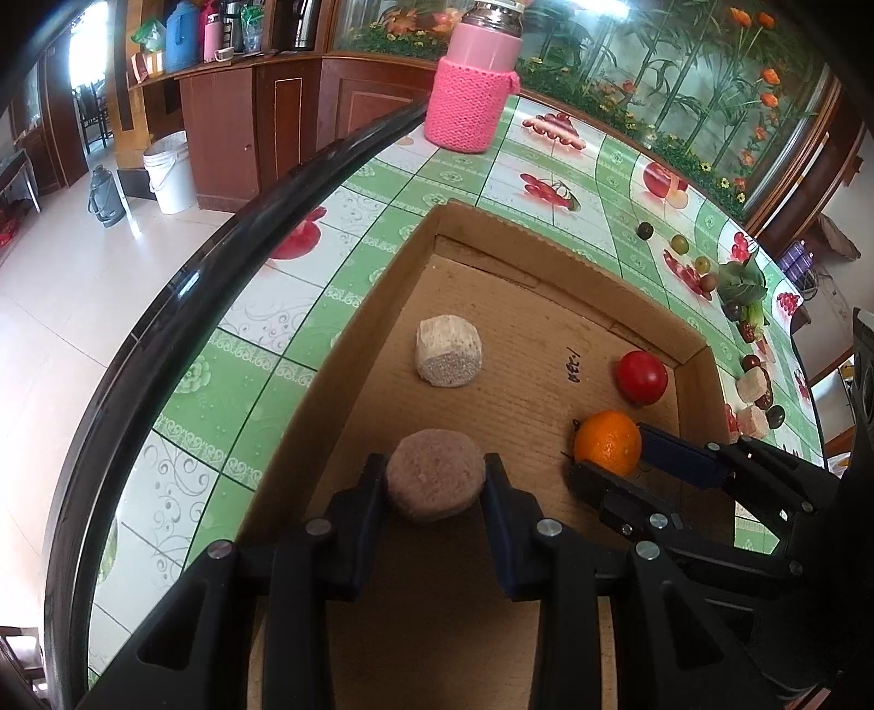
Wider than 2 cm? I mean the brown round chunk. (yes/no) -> yes
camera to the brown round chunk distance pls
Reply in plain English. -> Measured from the camera, the brown round chunk is 9.8 cm away.
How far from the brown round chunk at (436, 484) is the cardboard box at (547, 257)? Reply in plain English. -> As the crow flies, the cardboard box to the brown round chunk is 14.1 cm.
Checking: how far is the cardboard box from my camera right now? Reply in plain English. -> Relative to the camera, the cardboard box sits at a depth of 17.4 cm.
